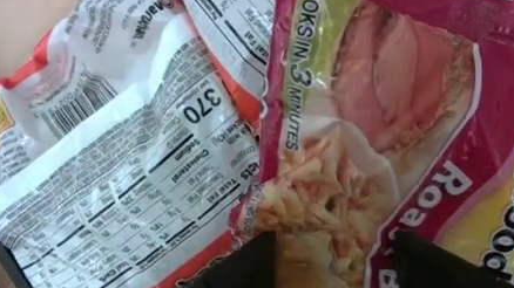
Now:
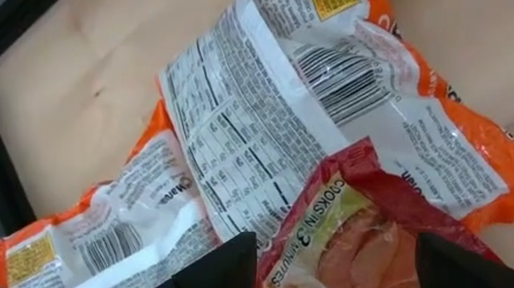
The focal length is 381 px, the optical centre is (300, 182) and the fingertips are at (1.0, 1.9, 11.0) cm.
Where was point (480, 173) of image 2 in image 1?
out of view
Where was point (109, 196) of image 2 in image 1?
[70, 35]
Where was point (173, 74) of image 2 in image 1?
out of view
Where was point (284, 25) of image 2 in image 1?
out of view
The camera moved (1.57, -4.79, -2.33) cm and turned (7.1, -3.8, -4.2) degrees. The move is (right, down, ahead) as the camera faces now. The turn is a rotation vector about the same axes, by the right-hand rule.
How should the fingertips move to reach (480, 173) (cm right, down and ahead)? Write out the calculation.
Same point in image 1: out of view, so can't triangulate
Depth by eye ≈ 12.7 cm
Right of the camera = (x - centre x) * depth / focal length = (480 - 300) * 12.7 / 381 = 6.0 cm
Down from the camera = (y - centre y) * depth / focal length = (173 - 182) * 12.7 / 381 = -0.3 cm
From the fingertips = (right, down, depth) - fingertips = (6.0, -0.3, 12.7) - (1.0, 1.9, 11.0) = (5.0, -2.2, 1.7) cm
Would the fingertips close on that exact spot? no
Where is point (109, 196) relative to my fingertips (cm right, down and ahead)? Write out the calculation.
Same point in image 1: (70, 35)
Lens distortion: small
Without the rotation = (70, 35) rotated by (-7.1, 3.8, 4.2) degrees = (120, 77)
Parallax in y = 77 - 196 = -119 px
Pixels from centre = 77 - 182 = -105 px
Depth = (focal length * move down - pixels from centre * move ahead) / parallax = (381 * (-4.79) - (-105) * (-2.33)) / (-119) = (-1824.99 - 244.65) / (-119) = -2069.64 / (-119) = 17.4 cm
Right of the camera = (x - centre x) * depth / focal length = (109 - 300) * 17.4 / 381 = -8.7 cm
Down from the camera = (y - centre y) * depth / focal length = (196 - 182) * 17.4 / 381 = 0.6 cm
From the fingertips = (right, down, depth) - fingertips = (-8.7, 0.6, 17.4) - (1.0, 1.9, 11.0) = (-9.7, -1.3, 6.4) cm
Would the fingertips close on that exact spot? no
